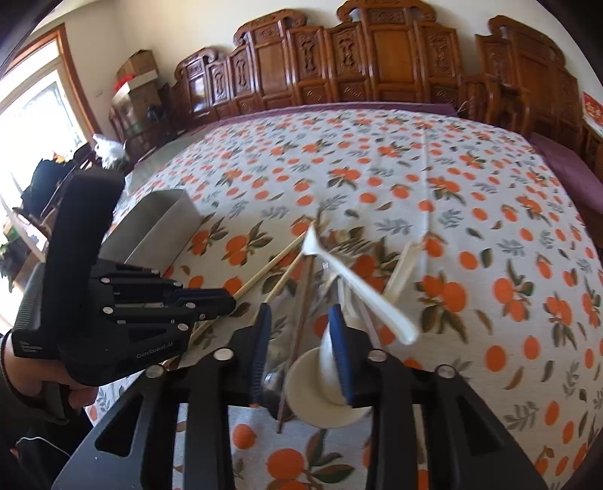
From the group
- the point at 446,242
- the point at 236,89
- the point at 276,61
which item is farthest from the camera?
the point at 236,89

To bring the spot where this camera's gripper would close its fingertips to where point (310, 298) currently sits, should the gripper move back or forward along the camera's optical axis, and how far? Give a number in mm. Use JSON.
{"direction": "forward", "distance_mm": 60}

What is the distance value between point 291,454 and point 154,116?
2.10m

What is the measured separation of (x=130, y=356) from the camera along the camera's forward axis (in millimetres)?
83

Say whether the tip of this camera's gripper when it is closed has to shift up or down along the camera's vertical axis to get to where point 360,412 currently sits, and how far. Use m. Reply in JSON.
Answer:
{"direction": "down", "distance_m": 0.056}

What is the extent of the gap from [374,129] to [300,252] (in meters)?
0.34

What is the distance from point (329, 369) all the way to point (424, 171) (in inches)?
11.14

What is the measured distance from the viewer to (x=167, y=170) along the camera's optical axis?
0.55 metres

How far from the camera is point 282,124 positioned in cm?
54.9

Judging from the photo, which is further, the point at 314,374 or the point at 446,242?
the point at 446,242

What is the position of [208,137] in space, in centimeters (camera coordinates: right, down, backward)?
(-31.1, -39.7, -67.3)

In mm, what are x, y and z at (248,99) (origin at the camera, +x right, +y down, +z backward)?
(-338, -1021, -1256)

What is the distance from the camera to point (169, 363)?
0.17m

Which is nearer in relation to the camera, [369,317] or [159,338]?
[159,338]

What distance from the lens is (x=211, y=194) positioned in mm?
359

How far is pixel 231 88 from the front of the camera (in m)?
1.25

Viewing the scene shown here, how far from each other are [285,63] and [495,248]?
142.2cm

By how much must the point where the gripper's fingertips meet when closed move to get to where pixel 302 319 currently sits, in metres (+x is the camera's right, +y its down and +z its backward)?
(0.001, 0.014, -0.047)

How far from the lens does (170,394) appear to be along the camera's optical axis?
0.195ft

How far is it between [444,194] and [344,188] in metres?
0.13

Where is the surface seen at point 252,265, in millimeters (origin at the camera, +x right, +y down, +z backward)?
(-48, 11, -230)

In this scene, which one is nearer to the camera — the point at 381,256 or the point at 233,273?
the point at 381,256

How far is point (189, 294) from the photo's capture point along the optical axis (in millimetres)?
166

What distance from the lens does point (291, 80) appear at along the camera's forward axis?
42.17 inches

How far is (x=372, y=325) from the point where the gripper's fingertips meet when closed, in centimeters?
4.8

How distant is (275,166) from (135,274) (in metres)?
0.28

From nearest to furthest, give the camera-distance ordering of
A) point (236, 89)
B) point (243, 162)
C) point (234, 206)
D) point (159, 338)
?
point (159, 338) < point (234, 206) < point (243, 162) < point (236, 89)
